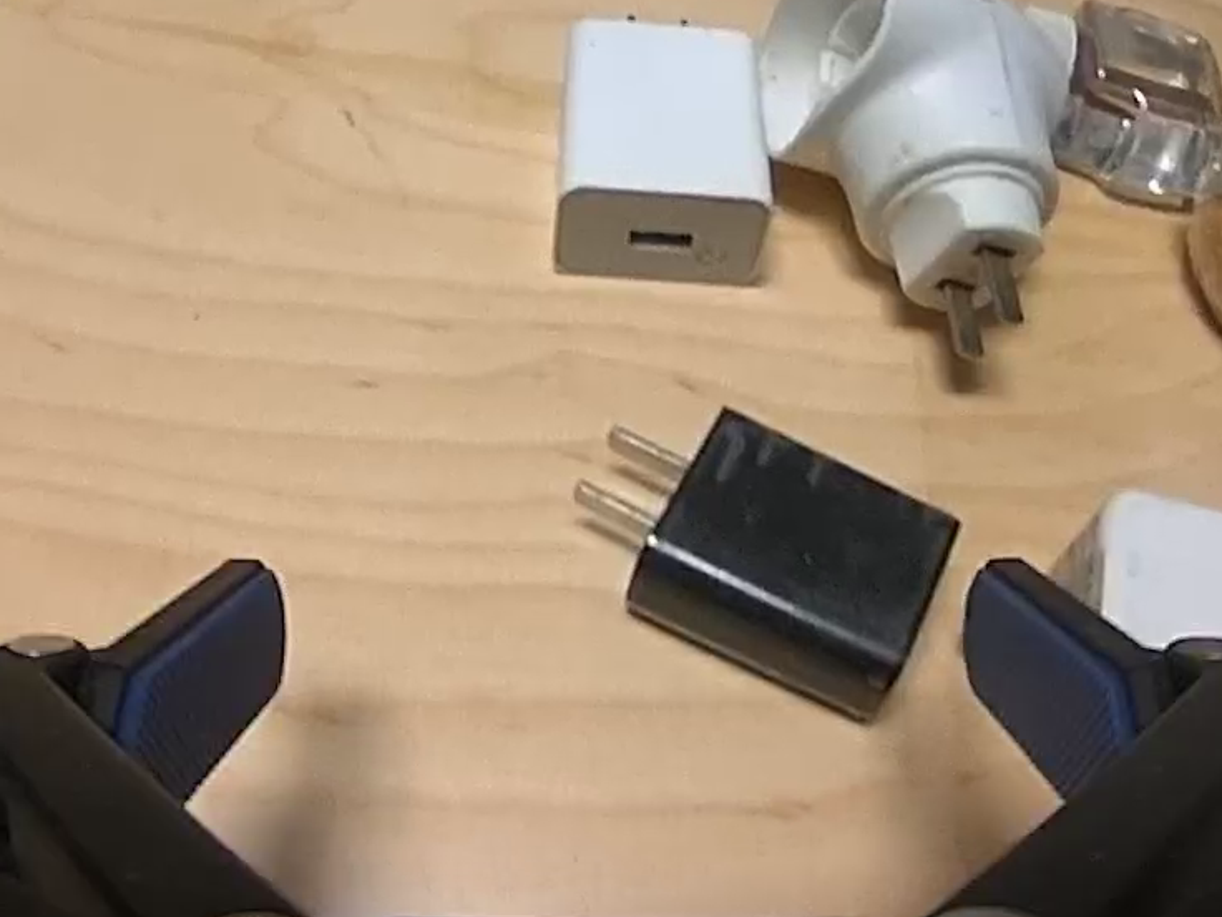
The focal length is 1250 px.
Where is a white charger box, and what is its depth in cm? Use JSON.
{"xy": [1161, 567], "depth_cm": 18.7}
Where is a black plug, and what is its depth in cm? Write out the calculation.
Position in the image: (782, 559)
Endpoints: (707, 647), (802, 444)
Size in the image = sqrt((802 - 707)^2 + (647 - 444)^2) = 224 px
Real size ≈ 3.7 cm
Depth = focal length * real size / size in the image = 1250 * 3.7 / 224 = 20.6 cm
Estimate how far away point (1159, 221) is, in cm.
27.8
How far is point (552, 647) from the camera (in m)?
0.199
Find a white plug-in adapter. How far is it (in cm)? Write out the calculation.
Position in the image: (663, 155)
Endpoints: (560, 144), (767, 157)
Size in the image = sqrt((767 - 560)^2 + (157 - 144)^2) = 207 px
Real size ≈ 4.0 cm
Depth = focal length * real size / size in the image = 1250 * 4.0 / 207 = 24.2 cm
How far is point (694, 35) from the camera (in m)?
0.260
